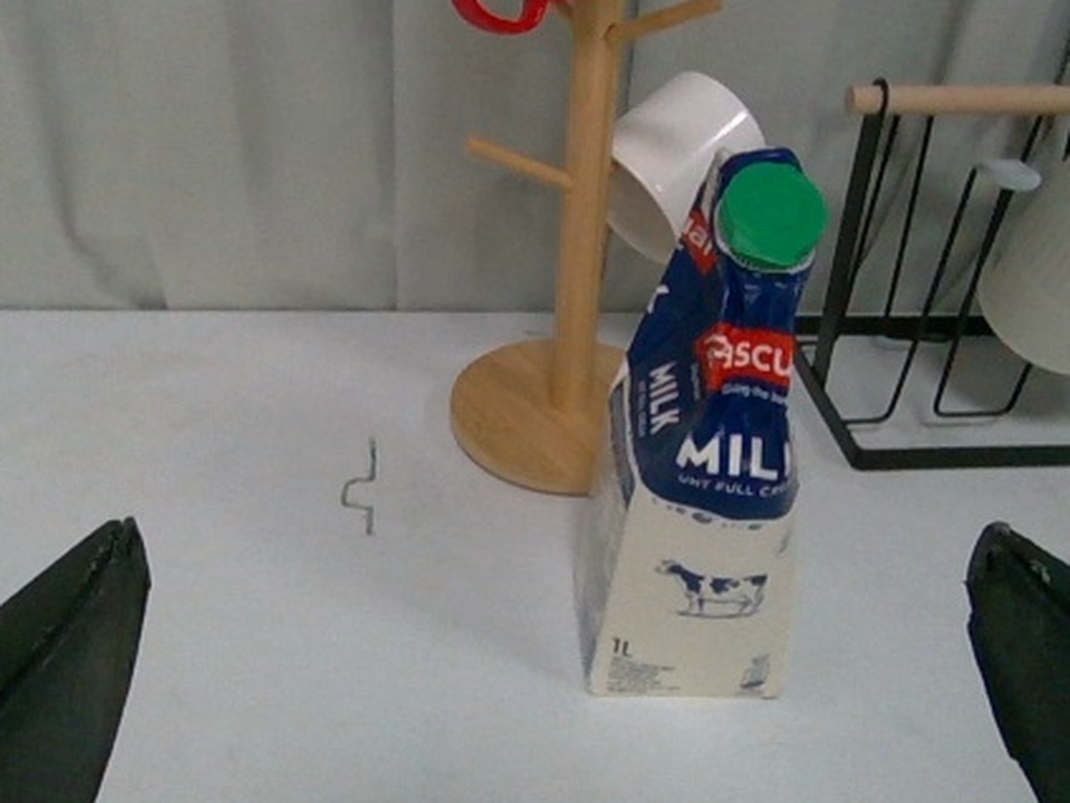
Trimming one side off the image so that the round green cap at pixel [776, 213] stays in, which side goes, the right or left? left
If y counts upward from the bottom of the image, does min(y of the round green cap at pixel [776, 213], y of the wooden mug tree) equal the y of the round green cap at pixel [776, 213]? no
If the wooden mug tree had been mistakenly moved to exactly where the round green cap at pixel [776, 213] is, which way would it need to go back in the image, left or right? left
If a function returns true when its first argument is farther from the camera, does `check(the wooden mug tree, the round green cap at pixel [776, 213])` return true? yes
